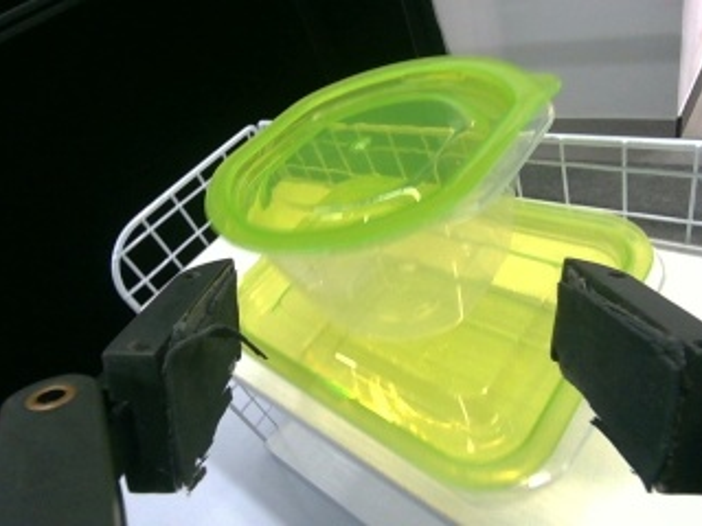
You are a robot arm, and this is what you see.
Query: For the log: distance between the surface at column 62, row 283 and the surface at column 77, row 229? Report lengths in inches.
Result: Approximately 4.9in.
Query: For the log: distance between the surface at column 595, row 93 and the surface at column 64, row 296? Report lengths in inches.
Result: Approximately 68.1in.
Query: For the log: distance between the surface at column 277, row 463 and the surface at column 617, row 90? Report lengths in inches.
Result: Approximately 66.5in.
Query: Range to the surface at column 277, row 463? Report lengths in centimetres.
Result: Approximately 43.4cm.
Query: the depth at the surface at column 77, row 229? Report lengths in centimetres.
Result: Approximately 104.7cm.
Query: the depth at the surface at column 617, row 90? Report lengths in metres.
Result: Approximately 1.587m.
